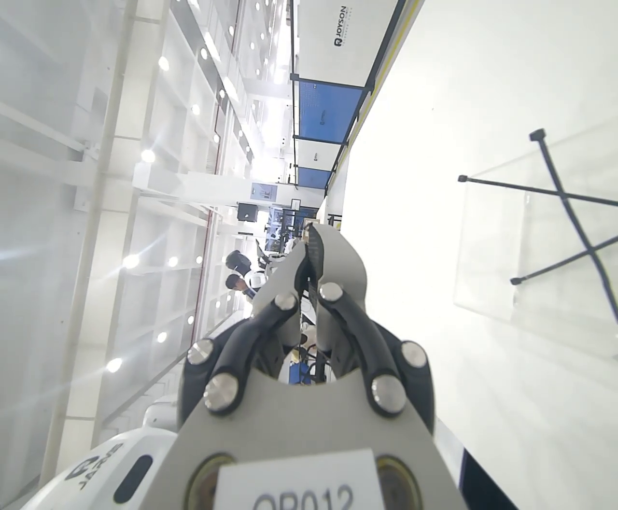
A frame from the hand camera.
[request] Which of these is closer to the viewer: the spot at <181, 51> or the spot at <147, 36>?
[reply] The spot at <147, 36>
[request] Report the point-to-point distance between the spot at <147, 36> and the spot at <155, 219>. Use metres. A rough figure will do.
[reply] 3.2 meters
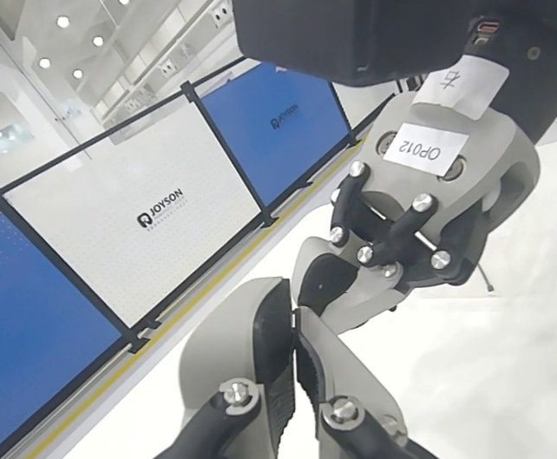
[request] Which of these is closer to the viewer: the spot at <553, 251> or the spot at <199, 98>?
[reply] The spot at <553, 251>
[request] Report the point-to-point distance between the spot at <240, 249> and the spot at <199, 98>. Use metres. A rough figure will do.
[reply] 1.1 meters
